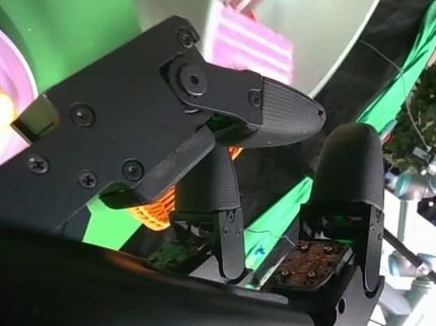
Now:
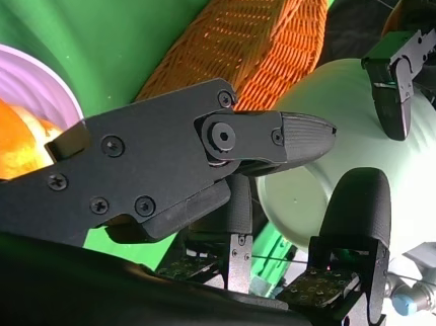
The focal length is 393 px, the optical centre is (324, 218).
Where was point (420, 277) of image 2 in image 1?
[384, 323]
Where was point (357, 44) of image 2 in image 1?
[349, 85]
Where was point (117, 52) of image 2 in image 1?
[85, 37]
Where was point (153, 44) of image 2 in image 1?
[126, 38]
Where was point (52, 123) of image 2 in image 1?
out of view
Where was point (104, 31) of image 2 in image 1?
[74, 15]
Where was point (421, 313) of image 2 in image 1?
out of view
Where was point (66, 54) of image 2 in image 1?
[27, 26]
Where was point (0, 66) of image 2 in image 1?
out of view
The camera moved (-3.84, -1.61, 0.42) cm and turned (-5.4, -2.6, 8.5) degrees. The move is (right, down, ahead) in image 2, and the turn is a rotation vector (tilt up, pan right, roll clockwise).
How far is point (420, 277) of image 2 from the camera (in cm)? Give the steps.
Match in image 1: (384, 323)
Lens distortion: small
Corrected for the turn = (384, 323) rotated by (5.4, 2.6, -8.5) degrees = (413, 274)
Disparity in x = 413 − 420 = -7 px, too small to triangulate
Depth ≈ 193.6 cm
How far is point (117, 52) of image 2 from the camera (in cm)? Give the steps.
Match in image 1: (85, 37)
Lens distortion: small
Corrected for the turn = (85, 37) rotated by (5.4, 2.6, -8.5) degrees = (72, 34)
Disparity in x = 72 − 117 = -45 px
Pixels from centre = 72 − 324 = -252 px
Depth = (focal length × move right − pixels from centre × move ahead) ÷ disparity = (393 × (-3.84) − (-252) × 0.42) ÷ (-45) = (-1509.12 − (-105.84)) ÷ (-45) = -1403.28 ÷ (-45) = 31.2 cm
